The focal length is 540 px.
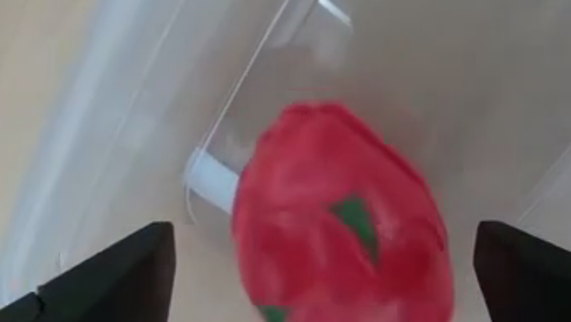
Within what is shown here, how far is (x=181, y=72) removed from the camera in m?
0.149

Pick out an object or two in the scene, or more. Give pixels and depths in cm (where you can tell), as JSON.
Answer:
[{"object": "clear tupperware", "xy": [158, 32]}, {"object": "red strawberry-like fruit", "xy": [344, 252], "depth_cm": 10.4}]

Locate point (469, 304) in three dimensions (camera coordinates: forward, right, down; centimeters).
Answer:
(15.5, 5.2, 4.1)

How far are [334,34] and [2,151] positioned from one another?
0.108m

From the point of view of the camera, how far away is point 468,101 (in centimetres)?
13.7

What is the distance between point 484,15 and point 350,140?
5.0 cm

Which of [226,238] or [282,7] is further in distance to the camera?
[226,238]

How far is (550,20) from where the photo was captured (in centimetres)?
12.9

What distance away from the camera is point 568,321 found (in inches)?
3.12

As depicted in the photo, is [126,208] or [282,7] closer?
[282,7]

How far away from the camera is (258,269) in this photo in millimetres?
111

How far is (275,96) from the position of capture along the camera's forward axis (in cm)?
14.6

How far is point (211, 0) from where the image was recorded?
0.463 feet

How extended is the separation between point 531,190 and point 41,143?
5.53 inches

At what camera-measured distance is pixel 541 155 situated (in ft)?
0.455

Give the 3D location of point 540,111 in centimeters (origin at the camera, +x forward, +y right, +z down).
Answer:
(13.5, 6.4, -1.2)

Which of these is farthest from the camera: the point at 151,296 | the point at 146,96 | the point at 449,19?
the point at 146,96

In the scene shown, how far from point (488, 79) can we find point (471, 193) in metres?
0.030
